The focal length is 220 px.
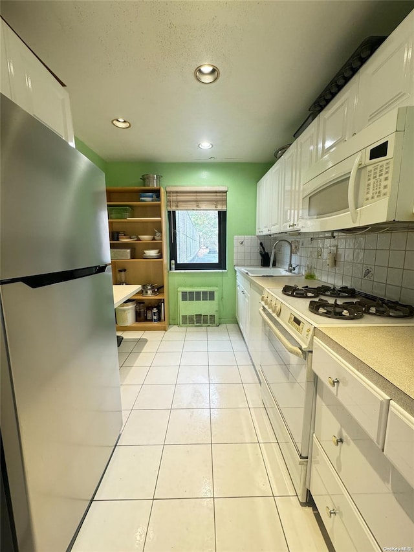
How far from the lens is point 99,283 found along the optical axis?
3.87 feet

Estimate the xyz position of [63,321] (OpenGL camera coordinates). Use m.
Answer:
(-0.57, -0.18, -0.87)

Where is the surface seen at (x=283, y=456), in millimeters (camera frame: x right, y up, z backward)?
(456, -1083, -1314)

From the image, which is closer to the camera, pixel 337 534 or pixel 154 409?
pixel 337 534

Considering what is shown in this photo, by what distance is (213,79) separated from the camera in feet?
5.02

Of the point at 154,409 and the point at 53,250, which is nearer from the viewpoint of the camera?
the point at 53,250

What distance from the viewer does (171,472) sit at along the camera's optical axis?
1.24 meters

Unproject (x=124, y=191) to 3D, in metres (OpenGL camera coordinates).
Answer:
(-1.17, 1.20, -3.11)

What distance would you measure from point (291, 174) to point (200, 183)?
153 cm

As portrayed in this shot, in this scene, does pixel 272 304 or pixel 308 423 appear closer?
pixel 308 423

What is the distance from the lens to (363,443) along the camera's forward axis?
680mm

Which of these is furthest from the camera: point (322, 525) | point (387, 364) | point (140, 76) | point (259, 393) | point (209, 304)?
point (209, 304)

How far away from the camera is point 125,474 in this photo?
1.23 m

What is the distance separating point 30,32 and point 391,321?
93.7 inches

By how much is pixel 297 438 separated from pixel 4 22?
2166 millimetres

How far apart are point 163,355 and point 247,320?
104cm

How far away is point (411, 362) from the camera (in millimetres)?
659

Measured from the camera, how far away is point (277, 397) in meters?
1.40

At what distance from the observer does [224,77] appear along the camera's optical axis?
1.52 metres

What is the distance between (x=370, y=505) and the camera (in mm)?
649

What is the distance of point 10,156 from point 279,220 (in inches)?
83.8

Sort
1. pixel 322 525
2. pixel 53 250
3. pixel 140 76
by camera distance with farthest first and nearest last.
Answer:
1. pixel 140 76
2. pixel 322 525
3. pixel 53 250

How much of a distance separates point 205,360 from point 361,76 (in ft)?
8.09
